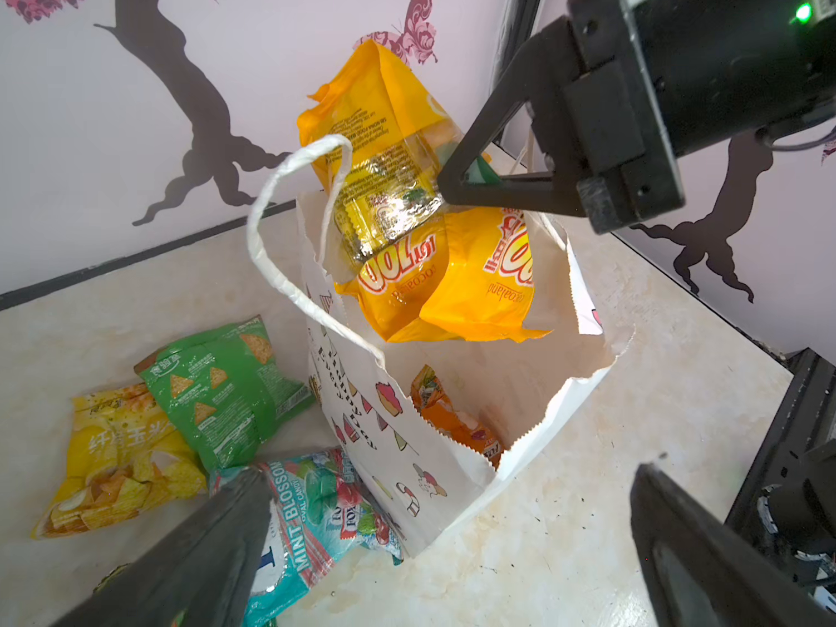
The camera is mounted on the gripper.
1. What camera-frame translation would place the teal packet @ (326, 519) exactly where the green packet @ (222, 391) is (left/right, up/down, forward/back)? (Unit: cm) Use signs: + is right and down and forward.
[-12.6, -8.6, +6.0]
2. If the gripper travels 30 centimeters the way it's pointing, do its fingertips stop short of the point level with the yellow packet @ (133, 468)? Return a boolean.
False
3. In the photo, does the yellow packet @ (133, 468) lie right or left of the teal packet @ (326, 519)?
left
